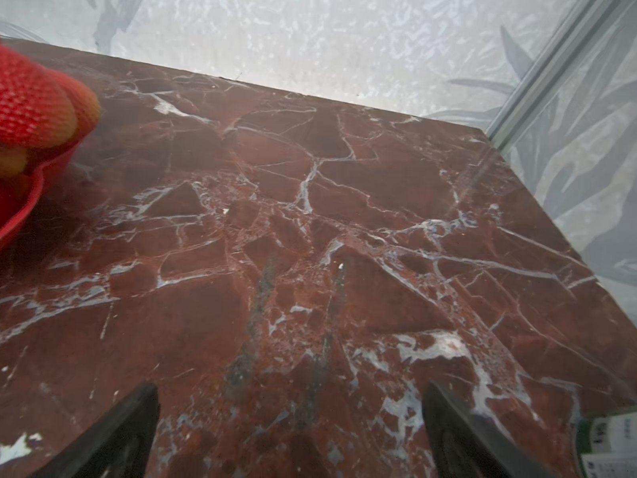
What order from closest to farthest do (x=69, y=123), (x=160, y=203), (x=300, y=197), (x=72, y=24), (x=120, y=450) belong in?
(x=120, y=450) < (x=69, y=123) < (x=160, y=203) < (x=300, y=197) < (x=72, y=24)

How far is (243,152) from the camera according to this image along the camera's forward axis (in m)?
0.27

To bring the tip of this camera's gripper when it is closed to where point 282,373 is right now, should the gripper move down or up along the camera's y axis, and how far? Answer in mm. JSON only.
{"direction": "down", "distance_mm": 21}

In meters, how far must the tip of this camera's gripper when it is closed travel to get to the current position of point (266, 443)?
0.06

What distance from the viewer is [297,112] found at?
34.7 centimetres

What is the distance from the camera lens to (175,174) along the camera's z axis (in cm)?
22.6

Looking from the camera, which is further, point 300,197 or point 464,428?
point 300,197

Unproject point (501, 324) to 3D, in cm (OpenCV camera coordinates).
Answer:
(13.4, 6.0, 21.7)

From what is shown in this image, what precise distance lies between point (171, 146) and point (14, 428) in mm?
218

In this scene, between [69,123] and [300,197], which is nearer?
[69,123]

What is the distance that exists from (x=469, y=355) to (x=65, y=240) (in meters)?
0.28

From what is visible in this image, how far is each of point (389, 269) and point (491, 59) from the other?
360 mm

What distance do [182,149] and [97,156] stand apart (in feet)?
0.23

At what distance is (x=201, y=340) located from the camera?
5.93 inches

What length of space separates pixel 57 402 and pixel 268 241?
0.14 m

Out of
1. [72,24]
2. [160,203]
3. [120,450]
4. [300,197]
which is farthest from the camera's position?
[72,24]

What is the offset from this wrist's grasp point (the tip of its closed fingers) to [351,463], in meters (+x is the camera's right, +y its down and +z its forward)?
(0.028, 0.053, 0.043)

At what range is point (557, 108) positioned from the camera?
400mm

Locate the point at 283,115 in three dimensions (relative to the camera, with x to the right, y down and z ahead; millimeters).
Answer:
(-46, -144, 335)

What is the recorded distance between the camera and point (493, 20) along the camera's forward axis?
1.225ft

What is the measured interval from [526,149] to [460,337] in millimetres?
365

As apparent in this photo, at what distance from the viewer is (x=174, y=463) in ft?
0.38

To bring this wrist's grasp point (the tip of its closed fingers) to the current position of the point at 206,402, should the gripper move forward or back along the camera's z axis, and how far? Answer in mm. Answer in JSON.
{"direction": "forward", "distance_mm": 40}

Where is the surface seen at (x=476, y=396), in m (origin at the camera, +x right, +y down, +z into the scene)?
(0.095, 0.090, 0.176)

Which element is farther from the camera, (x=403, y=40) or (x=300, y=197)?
(x=403, y=40)

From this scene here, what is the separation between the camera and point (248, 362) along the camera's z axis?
15.1cm

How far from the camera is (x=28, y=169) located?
13.1cm
